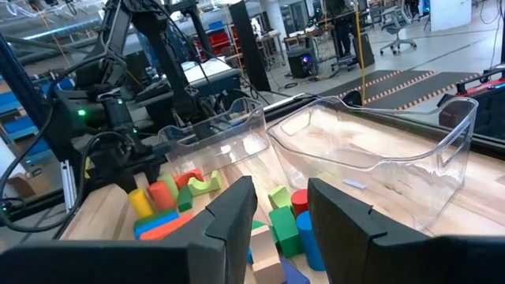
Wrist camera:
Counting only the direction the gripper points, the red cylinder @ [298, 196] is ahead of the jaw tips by 17.8 cm.
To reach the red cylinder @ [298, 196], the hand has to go right.
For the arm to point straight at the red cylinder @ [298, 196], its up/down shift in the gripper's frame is 11.8 cm down.
